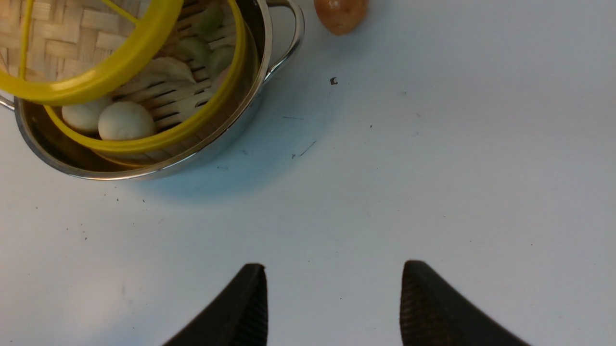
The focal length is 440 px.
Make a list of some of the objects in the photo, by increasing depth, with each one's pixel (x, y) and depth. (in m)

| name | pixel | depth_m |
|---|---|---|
| yellow woven steamer lid | [53, 52] | 0.378 |
| stainless steel pot | [52, 147] | 0.422 |
| yellow bamboo steamer basket | [184, 114] | 0.448 |

